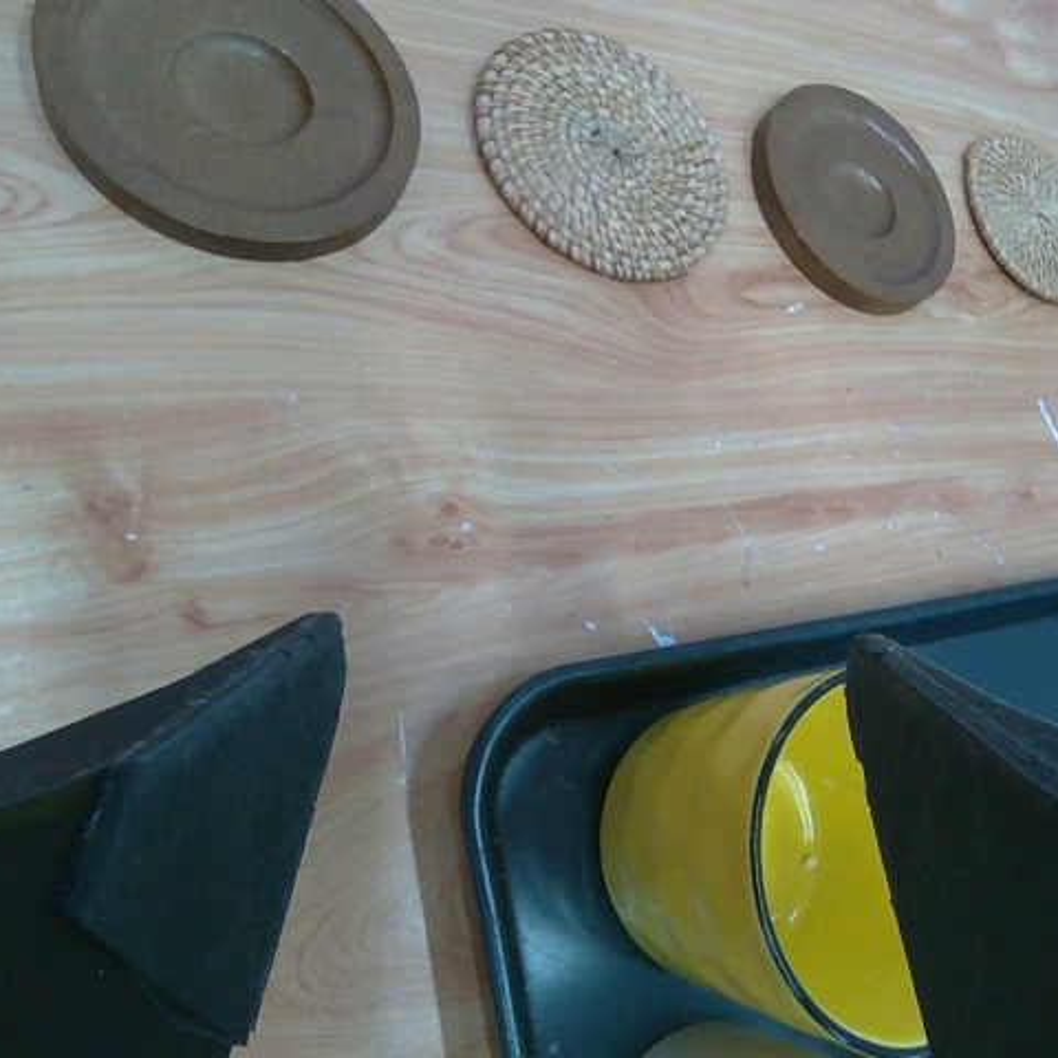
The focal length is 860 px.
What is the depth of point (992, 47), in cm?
48.5
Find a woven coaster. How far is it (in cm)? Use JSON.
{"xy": [598, 148], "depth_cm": 32.4}
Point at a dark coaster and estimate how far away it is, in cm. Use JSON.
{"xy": [252, 126], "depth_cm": 26.3}
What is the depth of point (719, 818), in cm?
20.0
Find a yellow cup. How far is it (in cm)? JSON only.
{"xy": [741, 858], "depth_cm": 18.9}
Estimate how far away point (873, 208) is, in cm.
38.8
